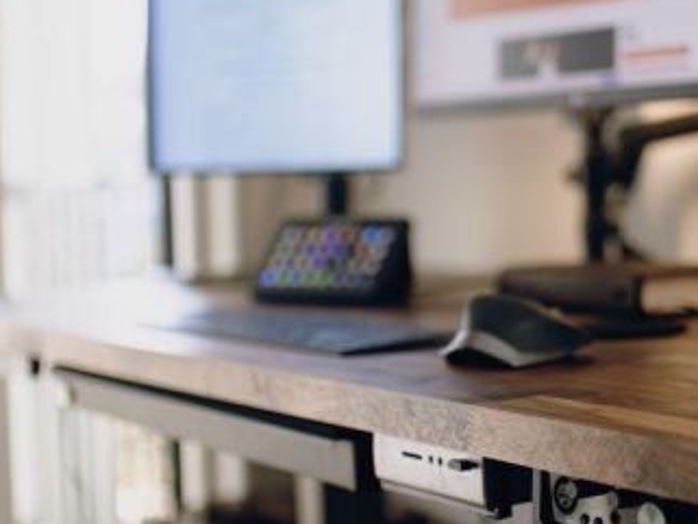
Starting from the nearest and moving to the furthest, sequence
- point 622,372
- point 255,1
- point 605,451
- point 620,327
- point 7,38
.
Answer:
point 605,451 < point 622,372 < point 620,327 < point 255,1 < point 7,38

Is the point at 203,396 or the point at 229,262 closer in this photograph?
the point at 203,396

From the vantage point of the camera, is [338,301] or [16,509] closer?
[338,301]

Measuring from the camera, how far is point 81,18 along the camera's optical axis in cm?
237

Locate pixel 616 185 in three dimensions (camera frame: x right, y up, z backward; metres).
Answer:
(0.34, 0.10, -1.75)

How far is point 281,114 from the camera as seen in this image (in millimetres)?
1823

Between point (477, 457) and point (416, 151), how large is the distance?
1556mm

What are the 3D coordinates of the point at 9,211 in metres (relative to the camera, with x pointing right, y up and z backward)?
(-0.56, 0.08, -2.38)

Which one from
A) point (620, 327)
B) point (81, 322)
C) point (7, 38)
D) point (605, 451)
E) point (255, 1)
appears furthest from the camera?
point (7, 38)

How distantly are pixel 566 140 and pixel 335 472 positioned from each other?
3.55 ft

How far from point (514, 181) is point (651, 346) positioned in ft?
3.30

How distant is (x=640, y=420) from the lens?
0.76 m

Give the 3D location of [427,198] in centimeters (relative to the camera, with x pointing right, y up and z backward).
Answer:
(13, 11, -236)

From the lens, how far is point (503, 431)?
815 millimetres

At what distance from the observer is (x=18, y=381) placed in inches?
97.1

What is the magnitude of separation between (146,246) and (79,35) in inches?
15.1

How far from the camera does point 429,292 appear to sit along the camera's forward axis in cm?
167

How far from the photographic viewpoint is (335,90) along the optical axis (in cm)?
177

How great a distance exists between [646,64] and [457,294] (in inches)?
13.6

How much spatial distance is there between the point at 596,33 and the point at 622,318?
15.5 inches

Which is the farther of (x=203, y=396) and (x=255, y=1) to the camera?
(x=255, y=1)

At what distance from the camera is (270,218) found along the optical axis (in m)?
2.58

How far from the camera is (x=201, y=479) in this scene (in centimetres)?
253
